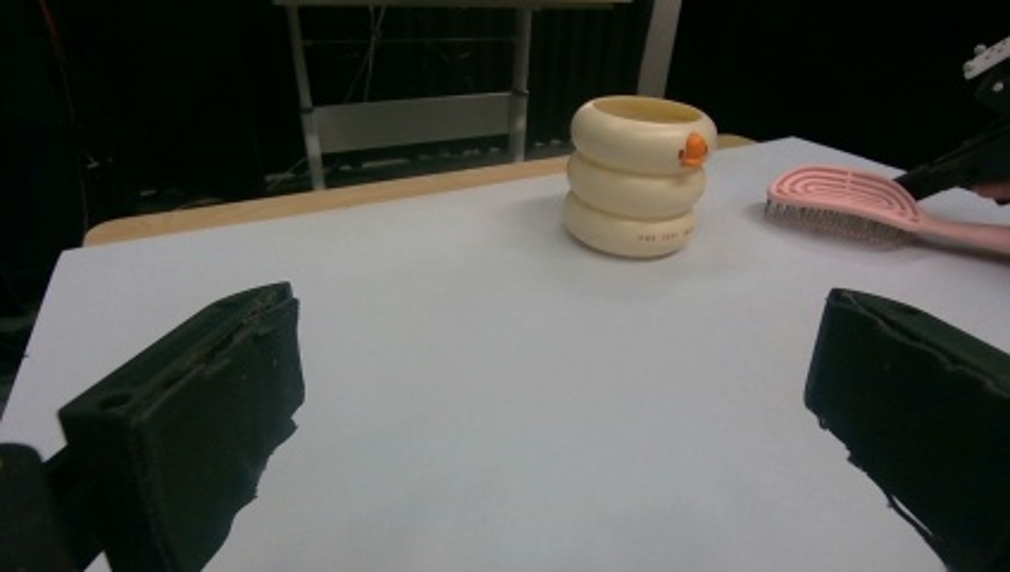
If this image were projected onto a see-through screen, is the pink plastic vented hairbrush on the right or left for viewers on the projector's side?
A. right
B. left
Answer: A
If arms enter from the left and right edges of the photo and the nearer arm always does the grasp, should the right arm take the pink plastic vented hairbrush?
A. no
B. yes
Answer: B
